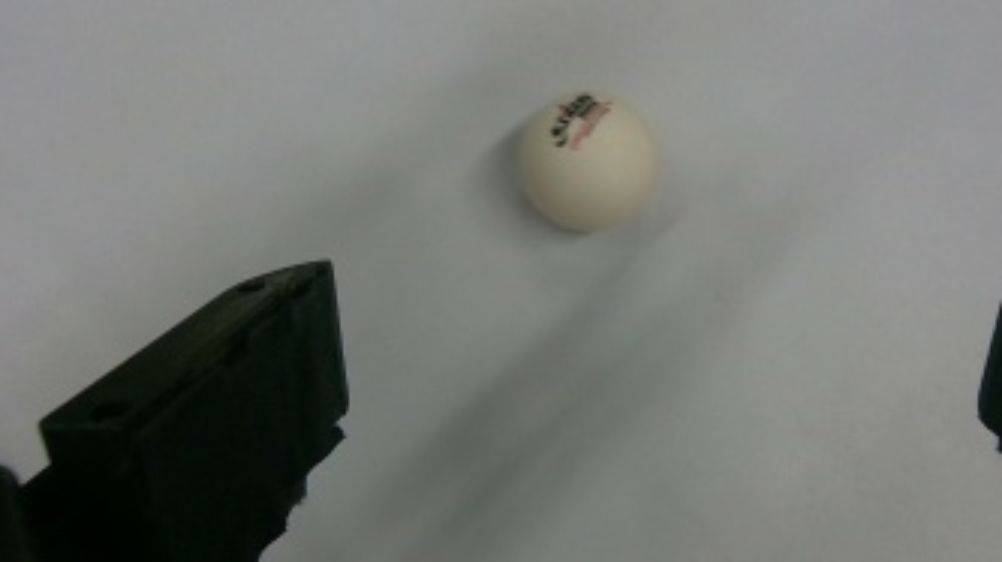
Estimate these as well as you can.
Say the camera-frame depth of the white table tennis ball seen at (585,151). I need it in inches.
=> About 6.7in.
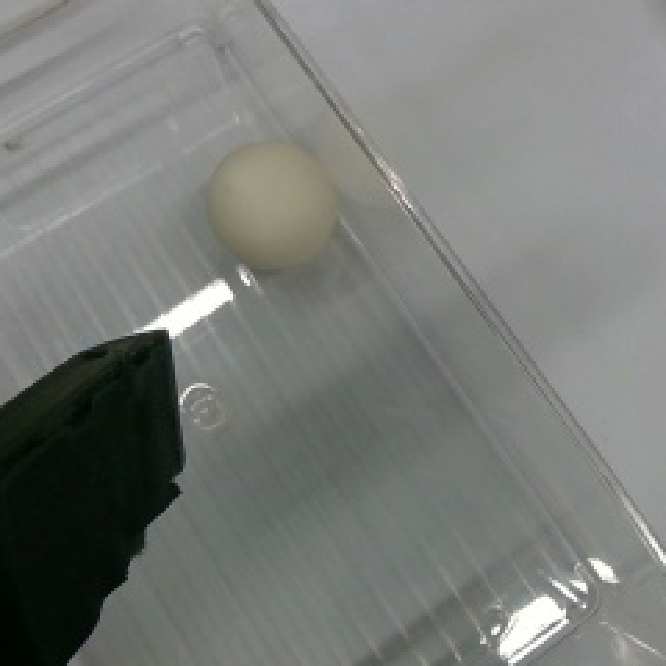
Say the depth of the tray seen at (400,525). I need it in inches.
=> About 7.8in.
